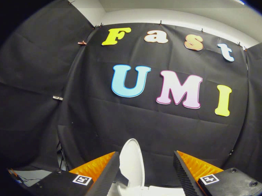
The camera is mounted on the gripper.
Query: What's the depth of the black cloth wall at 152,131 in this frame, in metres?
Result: 0.856 metres
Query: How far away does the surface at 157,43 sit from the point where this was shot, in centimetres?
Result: 96.5 centimetres
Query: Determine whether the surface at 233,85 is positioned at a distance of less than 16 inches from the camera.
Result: no
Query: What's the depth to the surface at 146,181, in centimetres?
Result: 79.8 centimetres
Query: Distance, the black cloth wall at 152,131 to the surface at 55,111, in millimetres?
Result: 986 millimetres
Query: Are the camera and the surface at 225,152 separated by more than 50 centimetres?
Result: yes
